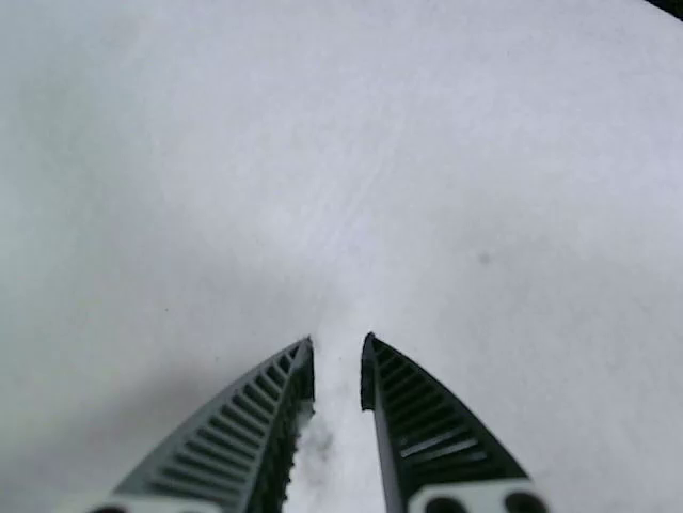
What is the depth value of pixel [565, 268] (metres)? 0.184 metres.
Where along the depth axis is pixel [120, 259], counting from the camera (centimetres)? 15.8 centimetres.
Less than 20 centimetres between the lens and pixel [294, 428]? Yes.
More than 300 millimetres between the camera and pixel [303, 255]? No.
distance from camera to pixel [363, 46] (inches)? 8.0 inches.
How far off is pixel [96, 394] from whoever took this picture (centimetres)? 14.3 centimetres.
